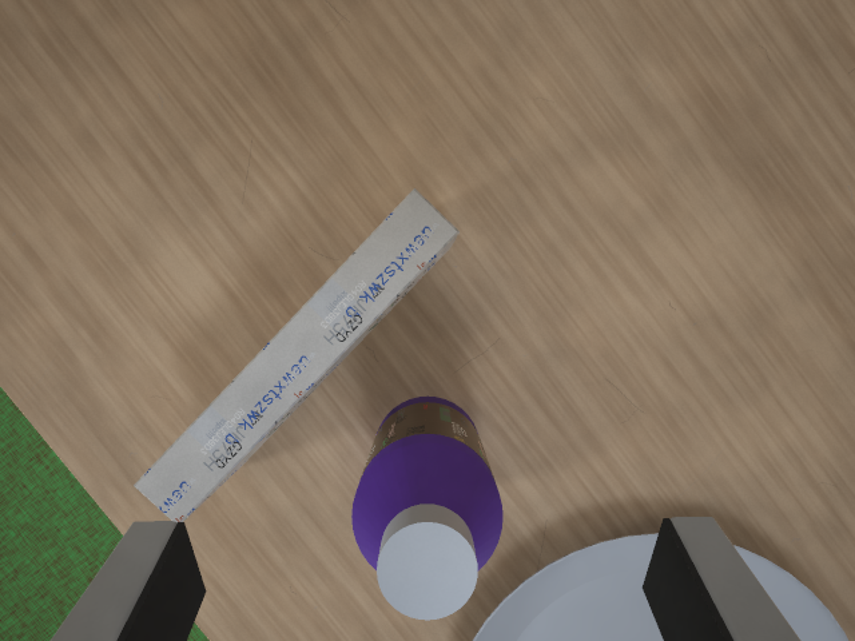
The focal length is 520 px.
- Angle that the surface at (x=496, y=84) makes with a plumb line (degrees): 90
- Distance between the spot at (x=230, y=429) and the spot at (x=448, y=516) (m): 0.095
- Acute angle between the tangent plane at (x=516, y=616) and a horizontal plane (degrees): 19
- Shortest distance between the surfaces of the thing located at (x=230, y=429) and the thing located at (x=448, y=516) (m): 0.036
